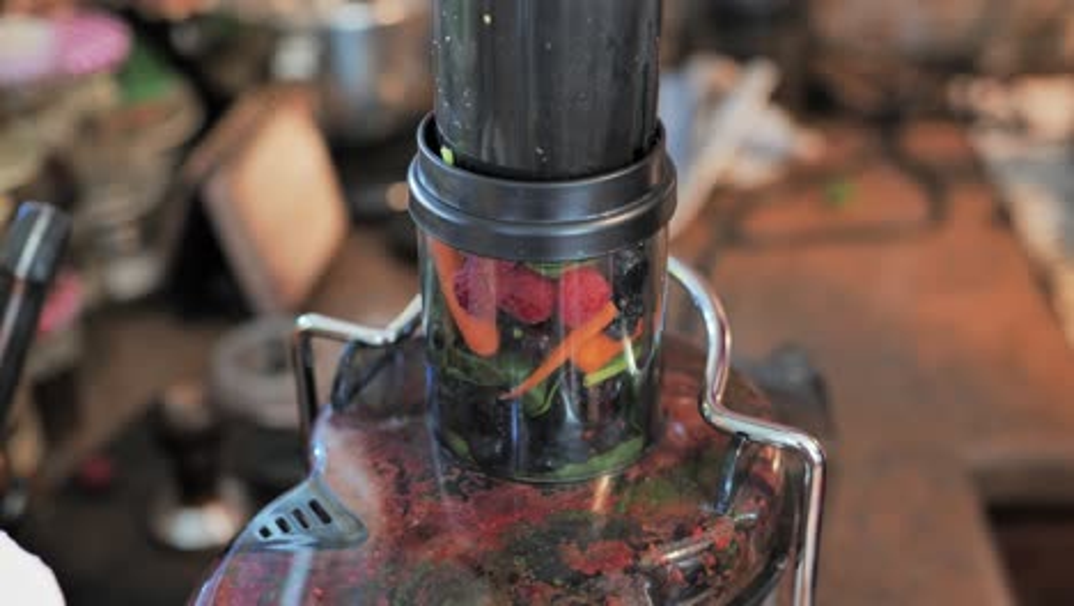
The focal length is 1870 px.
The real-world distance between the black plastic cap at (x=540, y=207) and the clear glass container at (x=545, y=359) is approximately 6.0cm.
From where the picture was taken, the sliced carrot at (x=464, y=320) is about 63.7cm away.
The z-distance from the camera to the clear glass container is 63.4cm.
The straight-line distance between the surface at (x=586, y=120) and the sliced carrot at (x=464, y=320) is 8.6cm.
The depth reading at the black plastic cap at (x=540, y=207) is 60.0cm.
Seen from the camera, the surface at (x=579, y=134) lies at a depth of 59.8cm.
